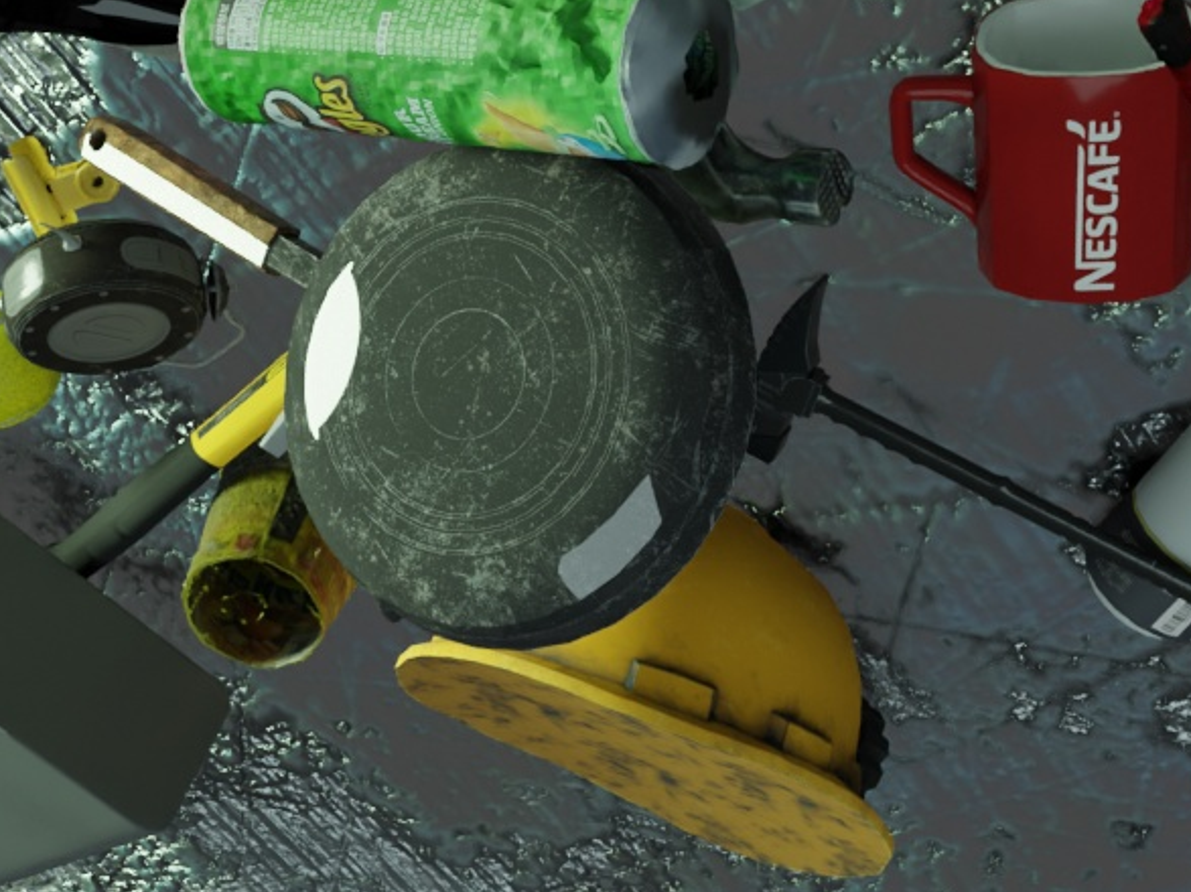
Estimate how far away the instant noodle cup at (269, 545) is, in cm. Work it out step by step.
Endpoints: (286, 456), (212, 650)
Real size ~ 10.0 cm
Apparent size = sqrt((286 - 212)**2 + (650 - 456)**2) = 208 px
Focal length ~ 1860 px
Distance from the camera = focal length * real size / apparent size = 1860 * 10.0 / 208 = 89.4 cm
